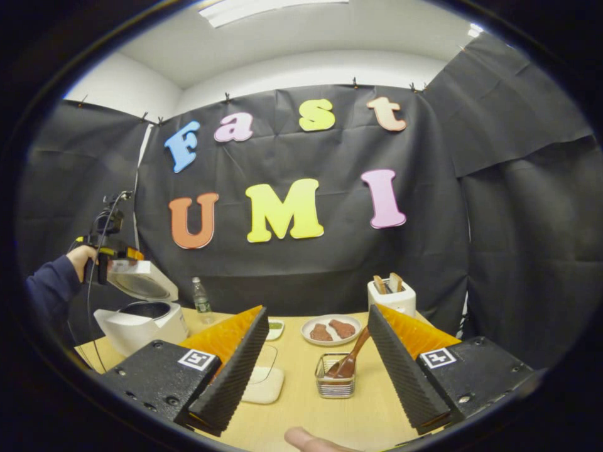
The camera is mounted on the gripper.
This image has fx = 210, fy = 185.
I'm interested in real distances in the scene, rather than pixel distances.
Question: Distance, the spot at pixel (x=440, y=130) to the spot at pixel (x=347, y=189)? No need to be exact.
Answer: approximately 0.72 meters

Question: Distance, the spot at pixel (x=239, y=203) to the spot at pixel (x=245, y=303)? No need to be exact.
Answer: approximately 0.56 meters

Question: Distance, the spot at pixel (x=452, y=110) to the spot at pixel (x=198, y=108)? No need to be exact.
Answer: approximately 1.54 meters

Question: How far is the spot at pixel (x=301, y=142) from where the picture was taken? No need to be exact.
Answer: approximately 0.94 meters

